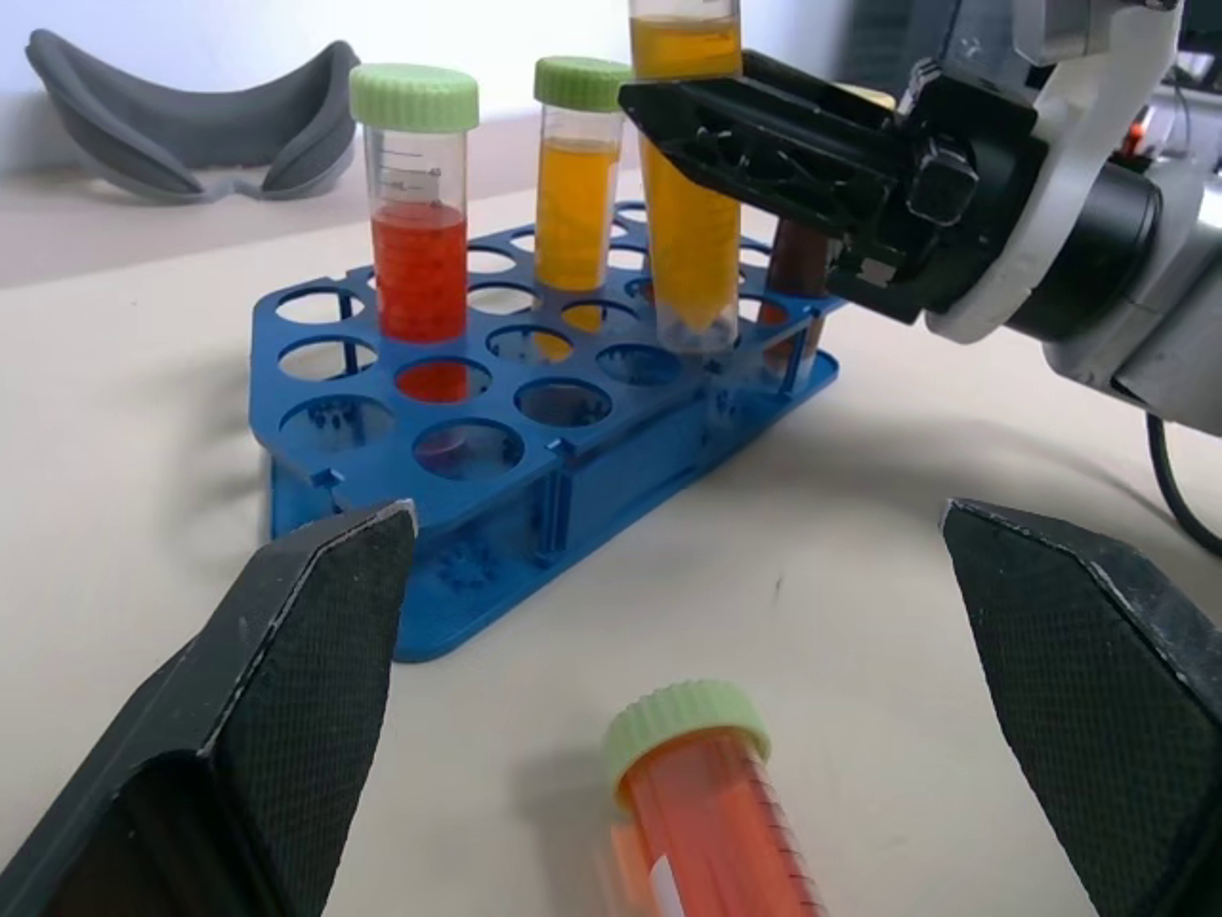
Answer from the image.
Prompt: Along its longest axis, how long is the green cap near 396,96? Give it in cm.
Response: roughly 3.2 cm

